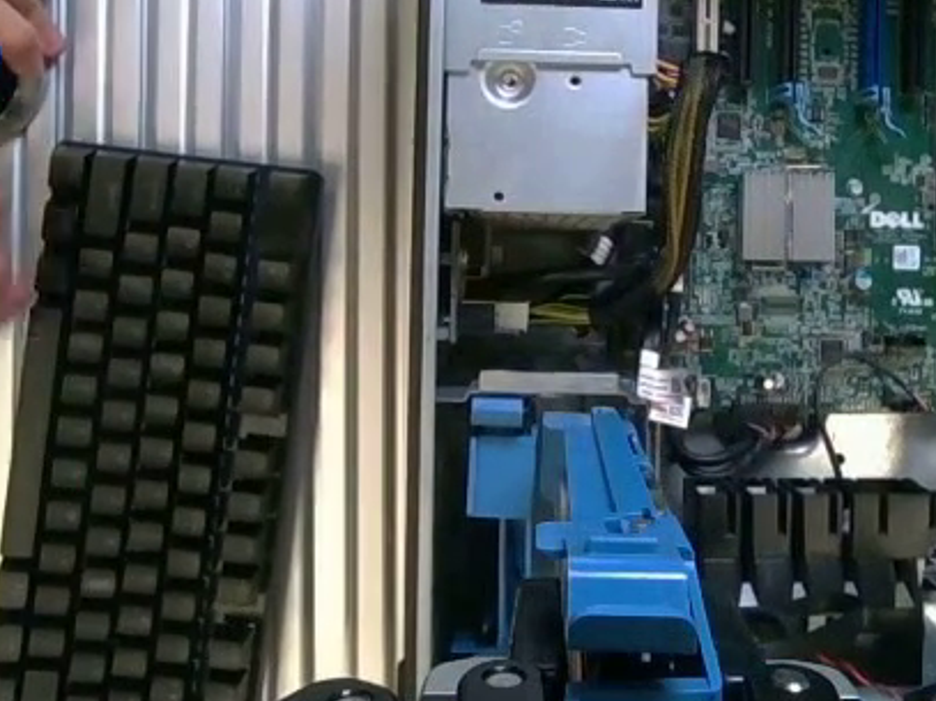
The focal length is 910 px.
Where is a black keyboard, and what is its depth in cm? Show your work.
Position in the image: (169, 322)
Endpoints: (13, 465), (277, 502)
Apparent size = √((277 − 13)² + (502 − 465)²) = 267 px
Real size ≈ 12.0 cm
Depth = focal length × real size ÷ apparent size = 910 × 12.0 ÷ 267 = 40.9 cm
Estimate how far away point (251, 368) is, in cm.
40.9
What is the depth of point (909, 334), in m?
0.434
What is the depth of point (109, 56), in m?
0.444
